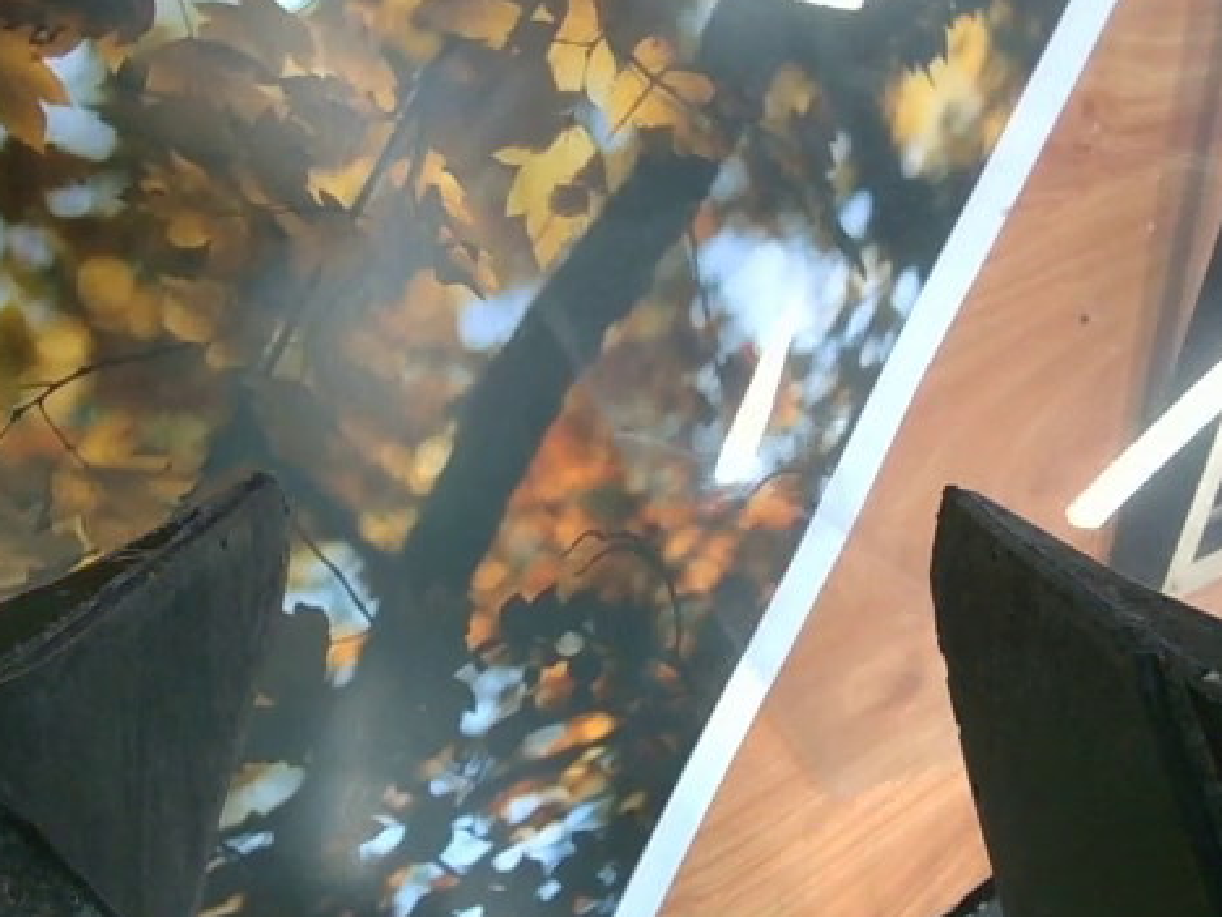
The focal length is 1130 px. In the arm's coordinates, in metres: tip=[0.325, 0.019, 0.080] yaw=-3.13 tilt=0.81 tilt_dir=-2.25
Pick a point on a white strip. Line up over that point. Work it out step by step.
White strip: pixel (873, 429)
Going straight down, the gripper lands at: (396, 378)
Gap right in the picture: about 0.132 m
Gap up in the picture: about -0.037 m
Picture right, in the arm's axes = (cos(yaw), sin(yaw)) = (cos(-3.13), sin(-3.13)) = (-1.000, -0.012)
Picture up, in the arm's axes = (-sin(yaw), cos(yaw)) = (0.012, -1.000)
Move = gap right * picture right + gap up * picture up = 0.132 * (-1.000, -0.012) + (-0.037) * (0.012, -1.000) = (-0.132, 0.035) m
New position = tip + move = (0.325, 0.019) + (-0.132, 0.035) = (0.193, 0.054) m
Length of the move = sqrt((-0.132)^2 + 0.035^2) = 0.137 m
Lined up before the move (within 0.02 m)? 0.137 >= 0.02, so no
